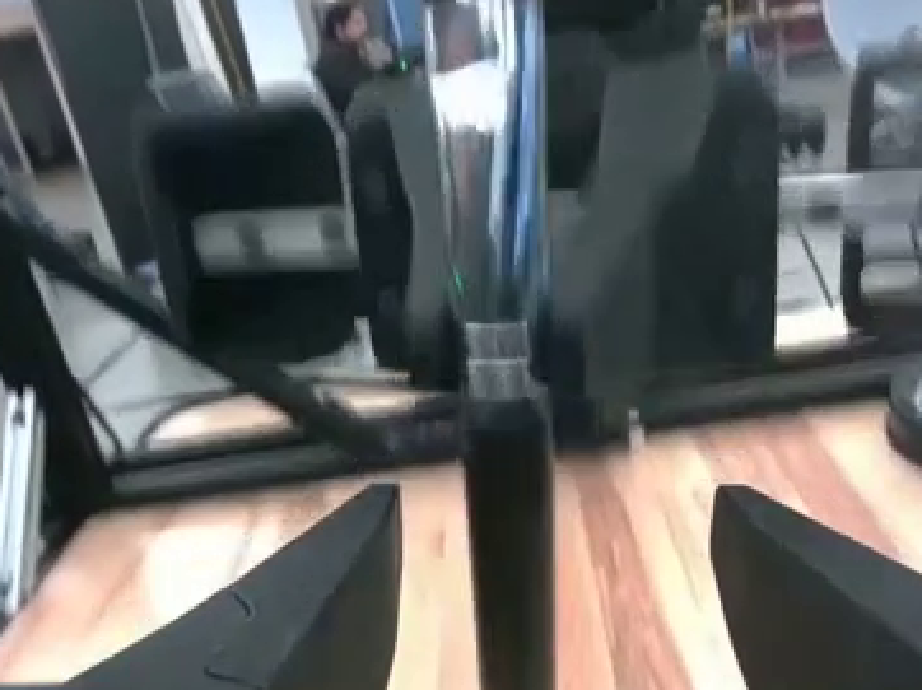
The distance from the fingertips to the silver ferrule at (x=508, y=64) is 5.6 centimeters.
